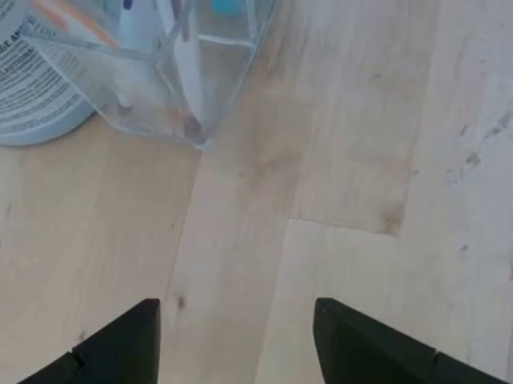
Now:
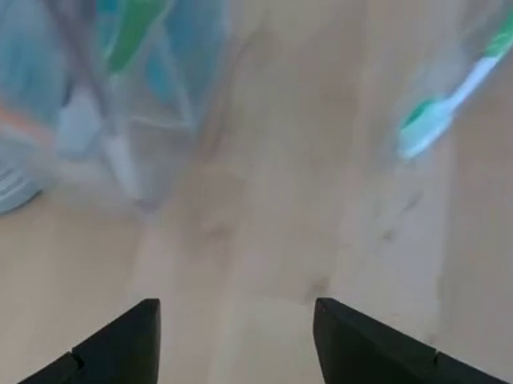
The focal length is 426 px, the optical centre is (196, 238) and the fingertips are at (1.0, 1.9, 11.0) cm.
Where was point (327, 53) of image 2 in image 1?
out of view
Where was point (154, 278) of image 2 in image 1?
[207, 211]
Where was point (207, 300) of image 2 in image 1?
[265, 235]
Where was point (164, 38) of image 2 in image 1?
out of view
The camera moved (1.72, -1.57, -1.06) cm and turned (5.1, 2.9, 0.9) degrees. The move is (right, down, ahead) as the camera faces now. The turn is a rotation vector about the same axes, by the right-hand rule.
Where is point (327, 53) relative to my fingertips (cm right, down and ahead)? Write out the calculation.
Match in image 1: out of view, so can't triangulate
Depth by eye ~ 22.5 cm
Right of the camera ~ 7.0 cm
Down from the camera ~ -9.9 cm
From the fingertips = (right, down, depth) - fingertips = (7.0, -9.9, 22.5) - (1.0, 1.9, 11.0) = (6.0, -11.8, 11.5) cm
Between the fingers? no
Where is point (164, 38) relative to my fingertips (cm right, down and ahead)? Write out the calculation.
Match in image 1: out of view, so can't triangulate
Depth by eye ~ 17.9 cm
Right of the camera = (x - centre x) * depth / focal length = (164 - 196) * 17.9 / 426 = -1.3 cm
Down from the camera = (y - centre y) * depth / focal length = (38 - 238) * 17.9 / 426 = -8.4 cm
From the fingertips = (right, down, depth) - fingertips = (-1.3, -8.4, 17.9) - (1.0, 1.9, 11.0) = (-2.3, -10.3, 6.9) cm
Between the fingers? no
